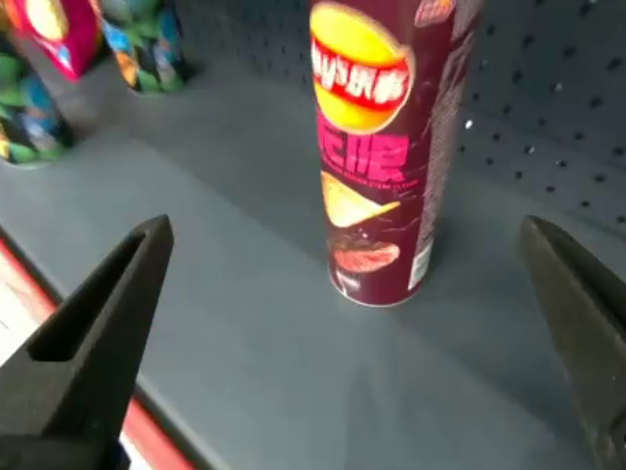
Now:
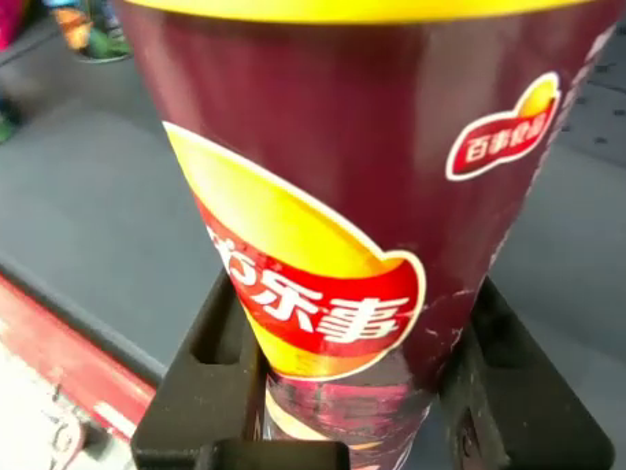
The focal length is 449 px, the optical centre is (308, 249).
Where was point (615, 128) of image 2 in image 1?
[599, 190]
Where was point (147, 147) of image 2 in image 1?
[166, 173]
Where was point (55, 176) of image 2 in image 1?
[87, 192]
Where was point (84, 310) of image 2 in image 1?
hidden
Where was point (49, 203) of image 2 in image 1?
[78, 215]
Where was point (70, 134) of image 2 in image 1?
[108, 157]
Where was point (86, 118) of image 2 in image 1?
[124, 144]
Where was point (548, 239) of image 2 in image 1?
[509, 294]
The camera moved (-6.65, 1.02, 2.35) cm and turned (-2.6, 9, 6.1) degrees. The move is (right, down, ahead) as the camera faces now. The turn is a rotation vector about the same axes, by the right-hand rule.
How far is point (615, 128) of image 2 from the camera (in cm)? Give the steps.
Match in image 1: (599, 190)
Lens distortion: small
Without the rotation = (599, 190) rotated by (2.6, -9, -6.1) degrees = (501, 150)
Shift in x = 501 - 615 = -114 px
Pixels from centre = 501 - 308 = 193 px
Depth = (focal length * move right - pixels from centre * move ahead) / shift = (449 * (-6.65) - 193 * 2.35) / (-114) = (-2985.85 - 453.55) / (-114) = -3439.4 / (-114) = 30.2 cm
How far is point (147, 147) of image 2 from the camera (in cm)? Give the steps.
Match in image 1: (166, 173)
Lens distortion: small
Without the rotation = (166, 173) rotated by (2.6, -9, -6.1) degrees = (73, 167)
Shift in x = 73 - 147 = -74 px
Pixels from centre = 73 - 308 = -235 px
Depth = (focal length * move right - pixels from centre * move ahead) / shift = (449 * (-6.65) - (-235) * 2.35) / (-74) = (-2985.85 - (-552.25)) / (-74) = -2433.6 / (-74) = 32.9 cm
